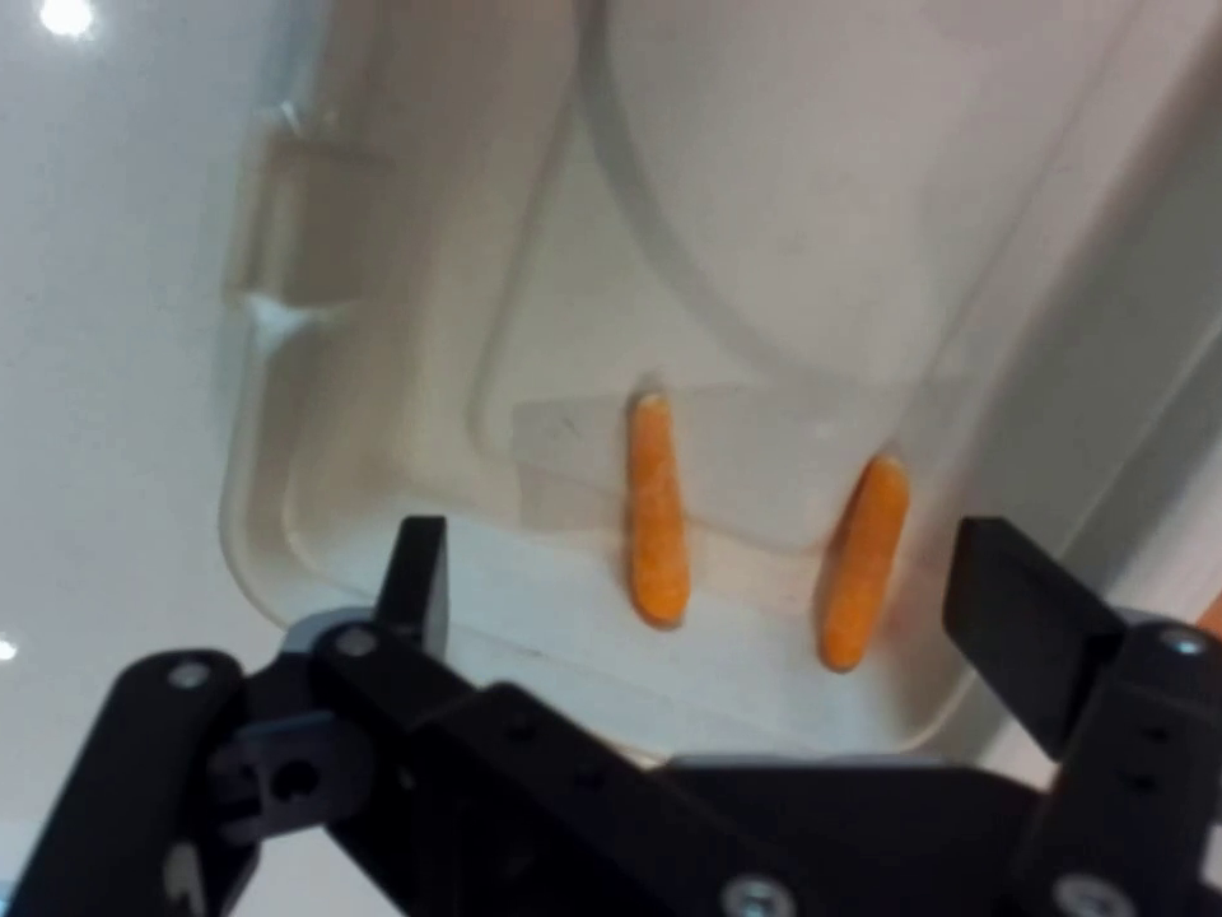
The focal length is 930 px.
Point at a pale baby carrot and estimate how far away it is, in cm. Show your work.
Position in the image: (877, 507)
Edges: (836, 670), (890, 457)
Size in pixels = sqrt((890 - 836)**2 + (670 - 457)**2) = 220 px
Real size ~ 4.5 cm
Distance from the camera = focal length * real size / size in pixels = 930 * 4.5 / 220 = 19.0 cm
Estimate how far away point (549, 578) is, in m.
0.194
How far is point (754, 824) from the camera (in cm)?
8.3
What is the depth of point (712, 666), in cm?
19.2
